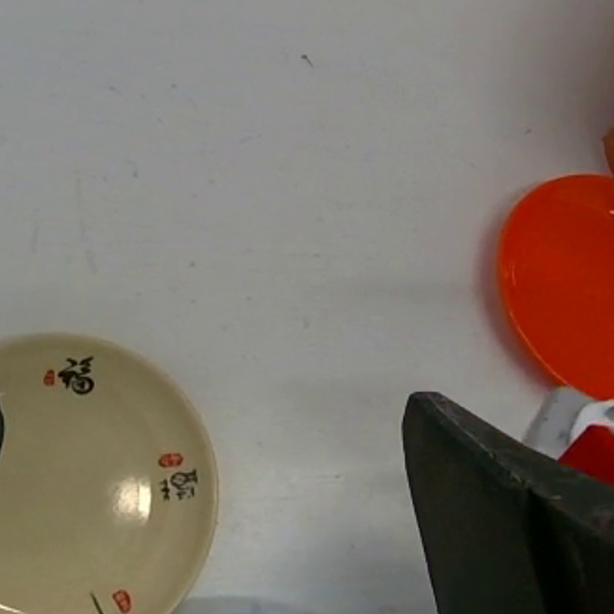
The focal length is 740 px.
How should I move, left or right, to get my gripper in line with the beige plate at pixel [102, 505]? Use a full sentence. -> The beige plate lies to the gripper's left.
In this picture, how far from the camera is the beige plate (centimeters)? Use a full sentence. -> The camera depth at the beige plate is 34.8 cm.
